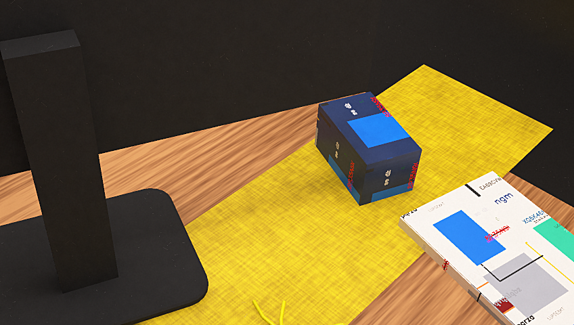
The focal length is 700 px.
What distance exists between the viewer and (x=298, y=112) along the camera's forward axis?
0.930 m

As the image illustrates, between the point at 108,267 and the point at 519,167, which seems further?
the point at 519,167

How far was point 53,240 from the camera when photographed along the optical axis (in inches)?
24.75

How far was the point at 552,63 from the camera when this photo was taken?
1.043 metres

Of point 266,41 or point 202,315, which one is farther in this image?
point 202,315

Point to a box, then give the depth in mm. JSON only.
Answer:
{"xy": [366, 147], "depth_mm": 781}

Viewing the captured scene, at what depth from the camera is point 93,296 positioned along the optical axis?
67.7cm

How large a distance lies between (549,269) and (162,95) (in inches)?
17.23

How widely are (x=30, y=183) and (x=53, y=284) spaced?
0.541 feet

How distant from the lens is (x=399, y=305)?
0.703 metres

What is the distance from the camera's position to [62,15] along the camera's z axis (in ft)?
1.721

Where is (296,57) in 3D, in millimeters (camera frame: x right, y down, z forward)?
(8, -97, 648)

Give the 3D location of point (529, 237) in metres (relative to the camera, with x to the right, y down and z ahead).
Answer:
(0.266, 0.082, 0.763)

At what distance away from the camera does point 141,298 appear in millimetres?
679

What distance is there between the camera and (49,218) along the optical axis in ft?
2.002

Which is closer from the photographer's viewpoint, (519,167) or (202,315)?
(202,315)

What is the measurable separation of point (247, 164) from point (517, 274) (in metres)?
0.333

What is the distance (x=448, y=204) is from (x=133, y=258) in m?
0.354
